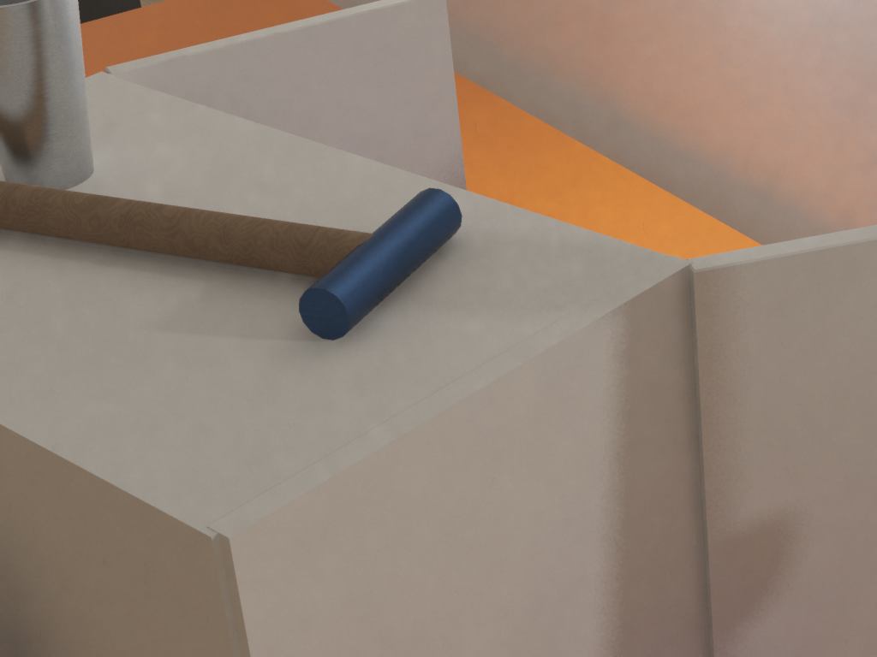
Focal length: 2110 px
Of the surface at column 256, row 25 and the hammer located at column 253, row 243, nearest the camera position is the hammer located at column 253, row 243.
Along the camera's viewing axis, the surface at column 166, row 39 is 219.6 centimeters out.
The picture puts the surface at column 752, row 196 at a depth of 172.4 centimeters.
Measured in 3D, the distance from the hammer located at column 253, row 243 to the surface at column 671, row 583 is 26.9 centimeters.
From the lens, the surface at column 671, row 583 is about 105.6 centimeters away.
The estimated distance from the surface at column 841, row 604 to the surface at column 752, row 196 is 68.0 centimeters.
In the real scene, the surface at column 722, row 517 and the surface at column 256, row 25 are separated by 126.8 centimeters, point to point.
